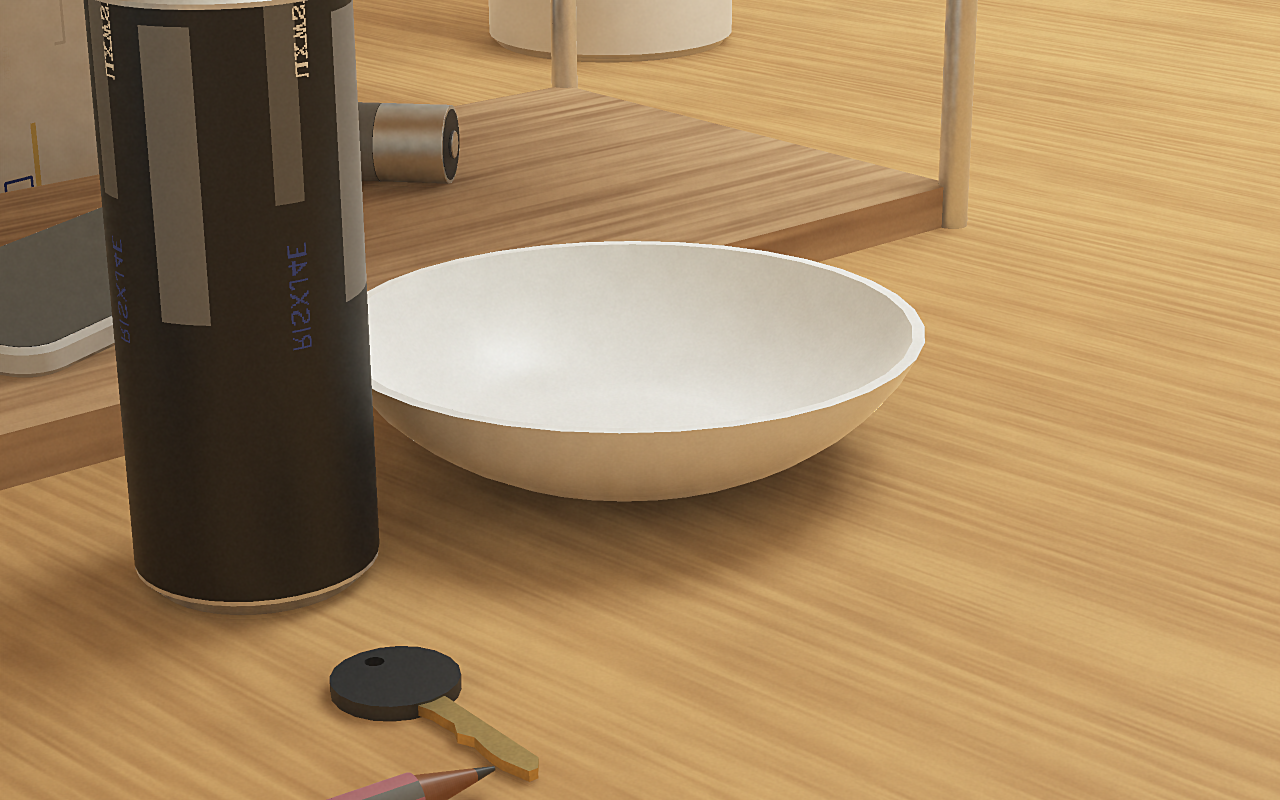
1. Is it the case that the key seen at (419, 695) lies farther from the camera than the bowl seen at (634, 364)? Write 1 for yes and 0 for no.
0
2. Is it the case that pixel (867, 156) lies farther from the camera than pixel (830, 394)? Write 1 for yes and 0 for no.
1
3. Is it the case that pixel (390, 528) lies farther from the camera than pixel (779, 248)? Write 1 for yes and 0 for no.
0
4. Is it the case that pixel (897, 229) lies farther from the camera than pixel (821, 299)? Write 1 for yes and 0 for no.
1
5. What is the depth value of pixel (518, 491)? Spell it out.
Fifty-four centimetres
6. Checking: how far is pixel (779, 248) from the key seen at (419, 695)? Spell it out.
Thirty centimetres
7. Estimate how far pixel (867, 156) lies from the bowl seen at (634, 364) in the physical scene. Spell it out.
Twenty-six centimetres
